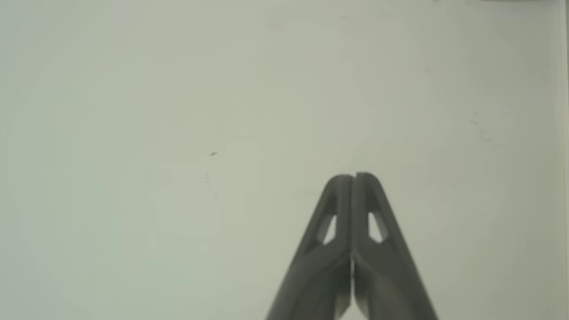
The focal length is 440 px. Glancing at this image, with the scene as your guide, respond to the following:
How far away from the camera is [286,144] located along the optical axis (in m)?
0.593

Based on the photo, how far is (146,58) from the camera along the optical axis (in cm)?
57.1

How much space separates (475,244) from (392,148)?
0.205 meters

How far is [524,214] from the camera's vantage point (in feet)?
2.019

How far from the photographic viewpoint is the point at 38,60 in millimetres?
573

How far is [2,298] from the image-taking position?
0.638m

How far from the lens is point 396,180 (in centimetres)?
60.2

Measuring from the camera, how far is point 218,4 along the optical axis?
0.557 metres

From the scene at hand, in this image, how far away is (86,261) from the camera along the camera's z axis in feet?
2.057

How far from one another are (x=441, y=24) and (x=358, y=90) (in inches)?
5.55

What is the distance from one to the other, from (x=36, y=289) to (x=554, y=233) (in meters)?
0.749

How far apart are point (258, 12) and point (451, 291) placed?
486 millimetres

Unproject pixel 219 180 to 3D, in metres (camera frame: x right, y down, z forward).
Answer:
(-0.083, 0.028, 0.603)

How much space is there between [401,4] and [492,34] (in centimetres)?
13.5

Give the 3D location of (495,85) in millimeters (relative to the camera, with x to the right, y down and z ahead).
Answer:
(294, -106, 576)

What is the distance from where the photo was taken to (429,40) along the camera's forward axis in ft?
1.849

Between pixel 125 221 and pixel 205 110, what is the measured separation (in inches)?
7.16

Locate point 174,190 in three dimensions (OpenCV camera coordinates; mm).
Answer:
(-141, 40, 607)
